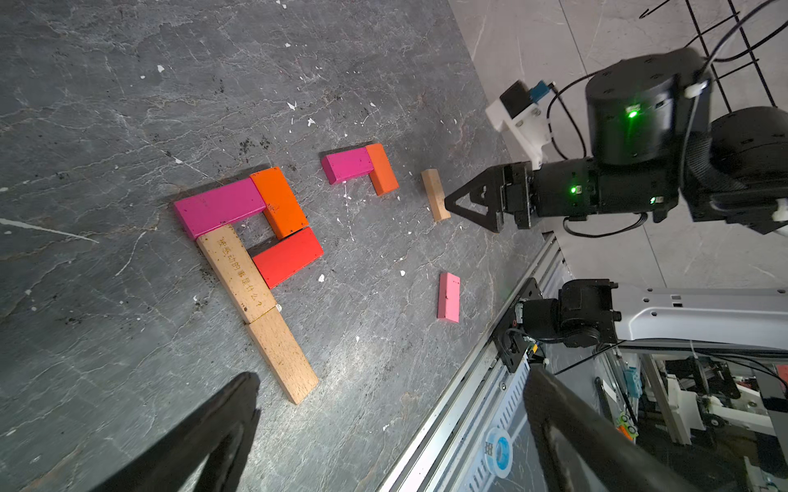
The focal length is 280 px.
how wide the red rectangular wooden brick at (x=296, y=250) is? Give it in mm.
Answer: approx. 29 millimeters
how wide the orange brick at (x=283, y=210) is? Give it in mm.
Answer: approx. 27 millimeters
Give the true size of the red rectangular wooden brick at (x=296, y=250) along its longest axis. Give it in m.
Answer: approx. 0.056 meters
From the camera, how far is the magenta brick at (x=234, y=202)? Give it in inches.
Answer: approx. 8.9 inches
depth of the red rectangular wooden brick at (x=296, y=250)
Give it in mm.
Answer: approx. 251 millimeters
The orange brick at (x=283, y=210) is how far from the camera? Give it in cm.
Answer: approx. 25.1 centimeters
